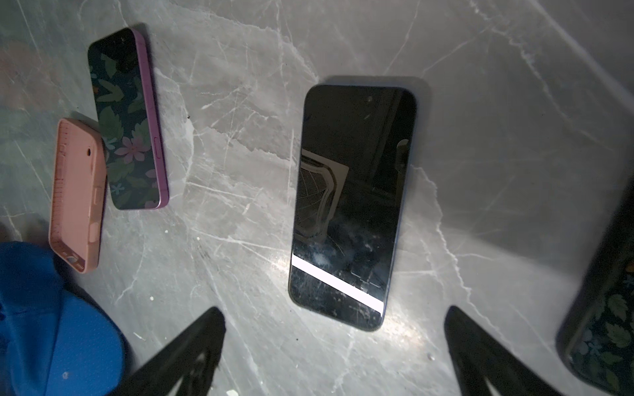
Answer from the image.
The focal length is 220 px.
Which way must the camera pan, right or left, for the phone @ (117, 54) to leave the frame without ever passing the middle?
right

After a vertical flip of this frame, where would the phone appear: left or right?
left

